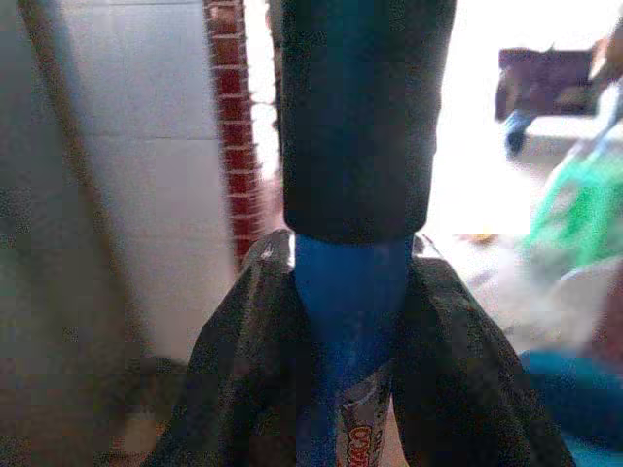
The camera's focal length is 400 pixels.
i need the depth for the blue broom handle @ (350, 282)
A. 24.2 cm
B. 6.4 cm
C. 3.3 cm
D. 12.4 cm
B
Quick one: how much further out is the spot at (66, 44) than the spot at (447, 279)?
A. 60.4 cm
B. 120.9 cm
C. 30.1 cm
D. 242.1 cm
A
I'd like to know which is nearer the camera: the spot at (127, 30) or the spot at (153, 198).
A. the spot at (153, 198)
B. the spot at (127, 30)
B
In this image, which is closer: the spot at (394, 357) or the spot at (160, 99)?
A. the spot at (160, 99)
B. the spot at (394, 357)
B
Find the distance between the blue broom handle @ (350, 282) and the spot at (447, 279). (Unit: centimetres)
1.9 cm
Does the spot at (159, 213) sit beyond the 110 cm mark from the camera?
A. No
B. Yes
A
